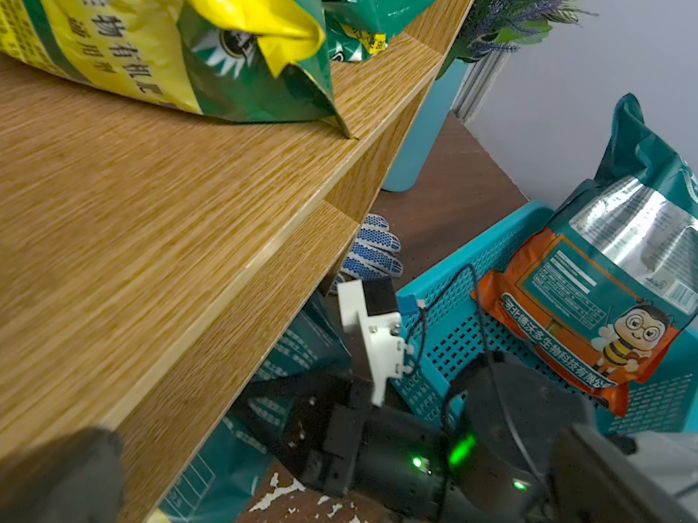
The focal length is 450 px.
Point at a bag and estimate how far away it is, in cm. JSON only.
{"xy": [607, 283], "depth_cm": 44.4}
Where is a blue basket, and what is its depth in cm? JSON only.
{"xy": [666, 401], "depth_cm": 48.6}
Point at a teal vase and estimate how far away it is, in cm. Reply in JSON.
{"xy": [414, 165], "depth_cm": 67.6}
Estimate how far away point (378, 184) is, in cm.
35.5
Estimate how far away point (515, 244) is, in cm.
58.3
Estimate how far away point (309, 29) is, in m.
0.082
